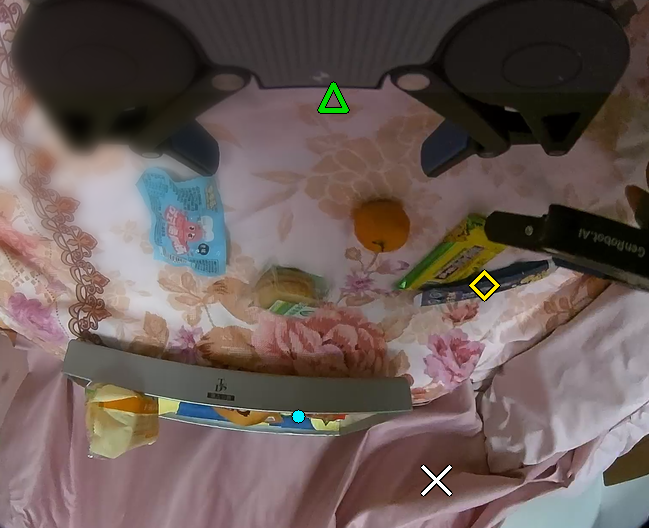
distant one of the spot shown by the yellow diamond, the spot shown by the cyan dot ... The spot shown by the cyan dot
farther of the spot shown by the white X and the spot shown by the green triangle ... The spot shown by the white X
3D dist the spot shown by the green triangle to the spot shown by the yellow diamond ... 20.4 cm
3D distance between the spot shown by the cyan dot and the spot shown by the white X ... 23.8 cm
